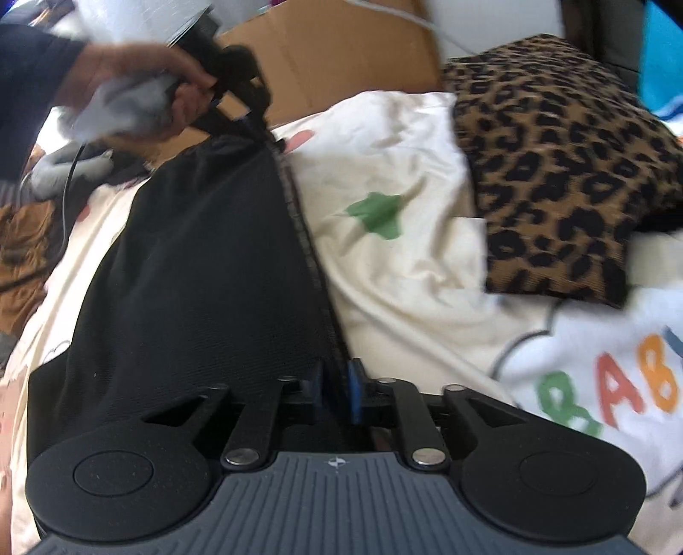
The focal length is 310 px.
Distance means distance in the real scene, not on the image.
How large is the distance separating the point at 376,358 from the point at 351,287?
0.050 meters

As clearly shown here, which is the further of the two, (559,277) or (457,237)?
(457,237)

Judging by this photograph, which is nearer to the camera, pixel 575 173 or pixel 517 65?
pixel 575 173

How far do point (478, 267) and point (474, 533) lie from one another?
0.573 feet

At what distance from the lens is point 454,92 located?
0.222 meters

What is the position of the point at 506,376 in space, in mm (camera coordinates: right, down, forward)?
(87, 45, 143)

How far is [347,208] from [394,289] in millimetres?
85

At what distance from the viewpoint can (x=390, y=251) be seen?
0.220 metres

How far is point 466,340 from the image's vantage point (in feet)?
0.522

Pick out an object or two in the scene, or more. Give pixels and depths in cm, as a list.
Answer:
- leopard-print cloth (568, 162): 14.9 cm

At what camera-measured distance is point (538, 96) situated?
0.165m

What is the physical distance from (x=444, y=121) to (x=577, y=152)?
0.182 meters

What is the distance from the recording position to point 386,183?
0.264 m

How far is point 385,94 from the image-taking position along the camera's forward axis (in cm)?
36.6

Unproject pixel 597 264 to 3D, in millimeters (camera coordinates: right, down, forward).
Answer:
(137, -13, 125)

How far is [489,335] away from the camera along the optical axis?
0.157 m

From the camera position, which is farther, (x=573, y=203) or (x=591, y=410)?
(x=573, y=203)

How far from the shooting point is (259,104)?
29.4 centimetres
